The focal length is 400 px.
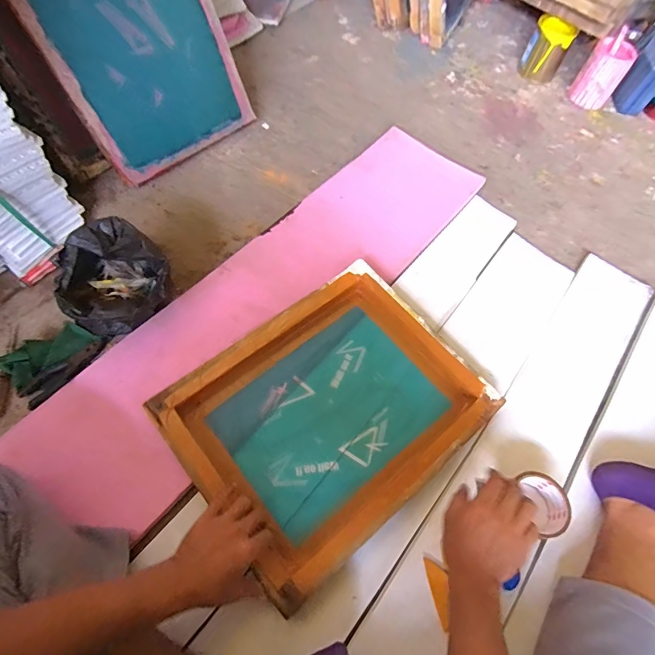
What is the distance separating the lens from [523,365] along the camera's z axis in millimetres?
744

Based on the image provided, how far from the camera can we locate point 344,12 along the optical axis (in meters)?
1.201

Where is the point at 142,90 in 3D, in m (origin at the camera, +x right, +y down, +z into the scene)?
(-0.377, -0.482, 0.814)

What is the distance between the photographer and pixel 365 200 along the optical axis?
0.899 m

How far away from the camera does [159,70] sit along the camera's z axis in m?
0.823

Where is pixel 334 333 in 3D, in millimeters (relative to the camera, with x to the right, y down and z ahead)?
(12, 11, 740)

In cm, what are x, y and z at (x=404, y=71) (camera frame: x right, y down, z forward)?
(21.2, -70.2, 109.8)

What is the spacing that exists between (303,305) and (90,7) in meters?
0.655

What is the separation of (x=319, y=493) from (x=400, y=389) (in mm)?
217

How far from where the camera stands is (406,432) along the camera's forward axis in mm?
664

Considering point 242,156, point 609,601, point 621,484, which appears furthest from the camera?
point 242,156

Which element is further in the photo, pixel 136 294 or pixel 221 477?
pixel 136 294

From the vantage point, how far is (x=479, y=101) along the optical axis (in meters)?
1.080

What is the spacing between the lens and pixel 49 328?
2.313 feet

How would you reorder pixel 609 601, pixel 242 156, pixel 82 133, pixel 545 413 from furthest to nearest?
pixel 242 156
pixel 82 133
pixel 545 413
pixel 609 601

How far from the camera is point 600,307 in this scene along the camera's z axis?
812 millimetres

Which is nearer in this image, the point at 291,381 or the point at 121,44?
the point at 291,381

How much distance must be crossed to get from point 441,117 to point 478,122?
0.326 ft

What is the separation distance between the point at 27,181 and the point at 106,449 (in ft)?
1.544

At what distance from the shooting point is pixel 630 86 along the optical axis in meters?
1.032

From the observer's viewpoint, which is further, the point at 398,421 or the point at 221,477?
the point at 398,421

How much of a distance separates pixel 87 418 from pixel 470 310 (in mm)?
705

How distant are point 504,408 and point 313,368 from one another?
343mm
